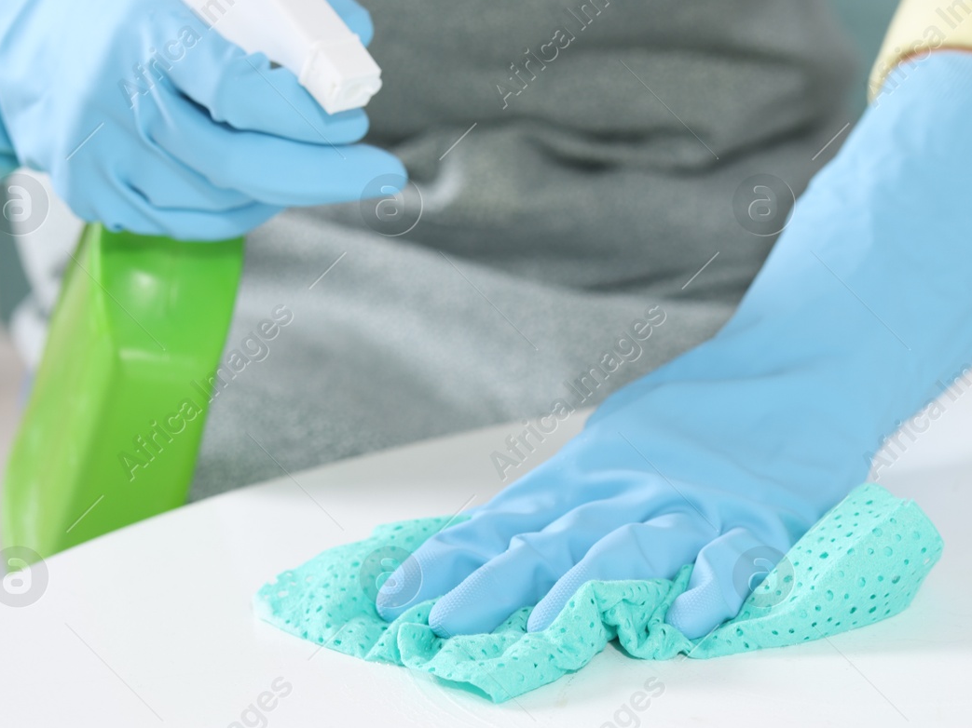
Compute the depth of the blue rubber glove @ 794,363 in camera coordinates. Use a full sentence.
The blue rubber glove @ 794,363 has a depth from the camera of 70.7 cm.
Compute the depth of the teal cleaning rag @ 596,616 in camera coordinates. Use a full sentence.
The teal cleaning rag @ 596,616 has a depth from the camera of 58.3 cm.
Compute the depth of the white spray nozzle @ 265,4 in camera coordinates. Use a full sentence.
The white spray nozzle @ 265,4 has a depth from the camera of 65.6 cm.
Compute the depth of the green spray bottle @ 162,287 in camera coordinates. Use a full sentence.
The green spray bottle @ 162,287 has a depth from the camera of 69.1 cm.
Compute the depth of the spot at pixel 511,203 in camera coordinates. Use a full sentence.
The spot at pixel 511,203 has a depth from the camera of 87.9 cm.
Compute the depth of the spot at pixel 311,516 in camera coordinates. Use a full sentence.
The spot at pixel 311,516 has a depth from the camera of 67.8 cm.
